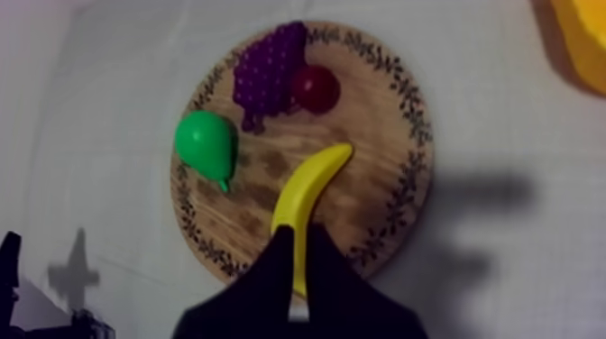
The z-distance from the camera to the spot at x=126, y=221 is 45.0 cm.
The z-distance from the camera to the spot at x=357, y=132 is 33.5 cm.
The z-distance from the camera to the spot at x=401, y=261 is 30.2 cm.
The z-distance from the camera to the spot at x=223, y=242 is 36.7 cm.
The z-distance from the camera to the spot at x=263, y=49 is 34.0 cm.
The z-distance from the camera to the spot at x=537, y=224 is 26.1 cm.
